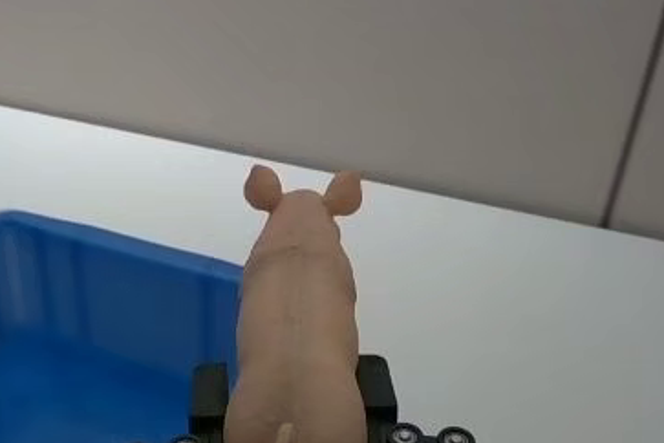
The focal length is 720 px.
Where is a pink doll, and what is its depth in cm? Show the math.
Pixel: (299, 312)
Edges: (238, 347), (357, 347)
Size in pixels = 357 - 238 = 119 px
Physical size ≈ 2.5 cm
Distance from the camera = focal length · physical size / size in pixels = 720 · 2.5 / 119 = 15.1 cm
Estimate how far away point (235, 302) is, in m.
0.34
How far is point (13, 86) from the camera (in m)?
0.68
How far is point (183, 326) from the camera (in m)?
0.35
